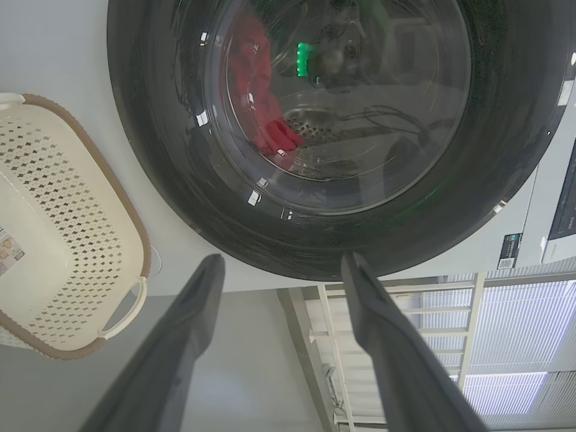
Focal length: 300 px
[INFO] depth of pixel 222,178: 41 cm
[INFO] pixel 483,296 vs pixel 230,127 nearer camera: pixel 230,127
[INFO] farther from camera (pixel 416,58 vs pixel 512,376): pixel 512,376
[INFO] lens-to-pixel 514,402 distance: 203 cm
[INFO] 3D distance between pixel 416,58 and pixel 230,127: 23 cm
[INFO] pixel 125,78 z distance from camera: 34 cm
